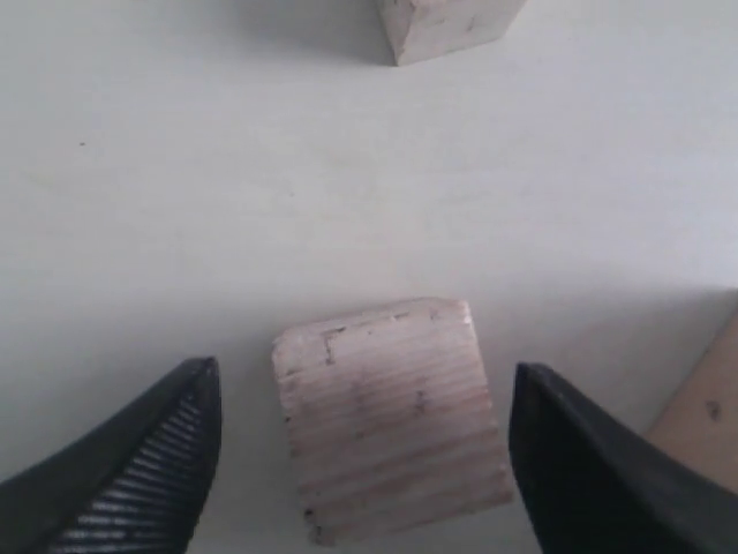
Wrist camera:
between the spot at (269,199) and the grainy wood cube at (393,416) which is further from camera The spot at (269,199) is the farther one.
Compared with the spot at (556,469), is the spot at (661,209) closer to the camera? No
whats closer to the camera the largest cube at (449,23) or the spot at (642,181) The largest cube at (449,23) is closer.
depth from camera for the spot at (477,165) About 7.6 in.
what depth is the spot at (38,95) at Approximately 7.2 in.
